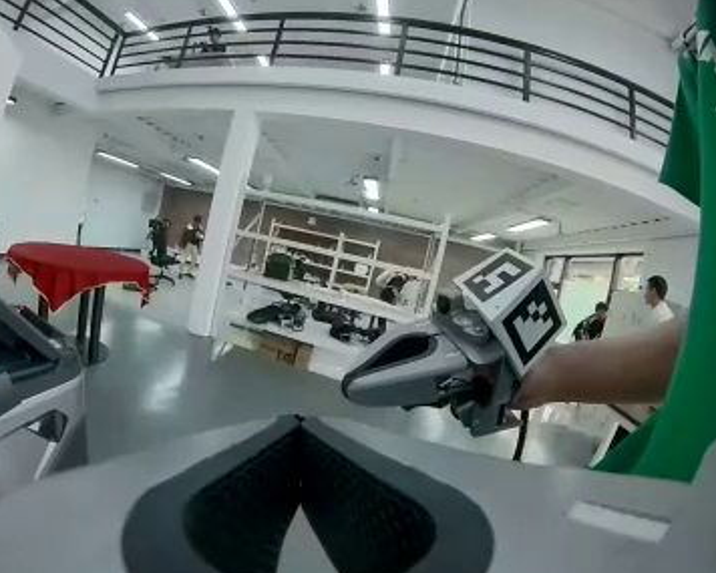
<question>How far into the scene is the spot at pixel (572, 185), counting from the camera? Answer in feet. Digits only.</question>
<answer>9.3</answer>
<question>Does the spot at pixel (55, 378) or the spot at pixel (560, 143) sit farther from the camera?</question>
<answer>spot at pixel (560, 143)</answer>
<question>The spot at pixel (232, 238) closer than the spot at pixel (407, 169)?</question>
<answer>yes</answer>
